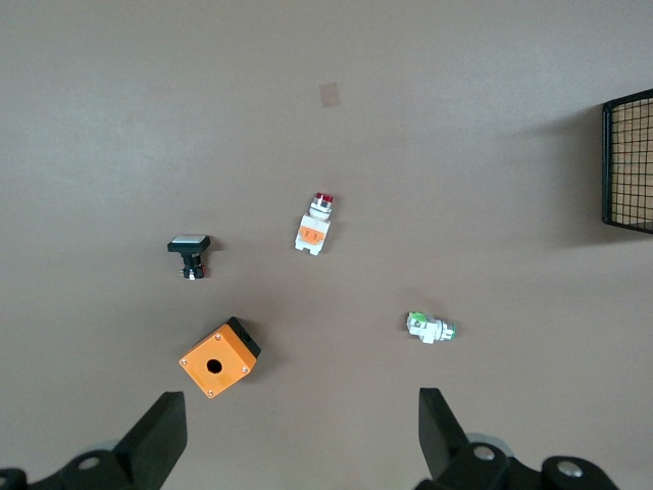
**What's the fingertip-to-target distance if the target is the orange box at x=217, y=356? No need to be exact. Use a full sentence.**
Distance from the claw tips to the orange box at x=217, y=356 is estimated at 41 cm.

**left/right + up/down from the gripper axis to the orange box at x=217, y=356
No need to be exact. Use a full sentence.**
To center the orange box at x=217, y=356 on the tool axis, the gripper moves 14 cm to the left and 12 cm down.

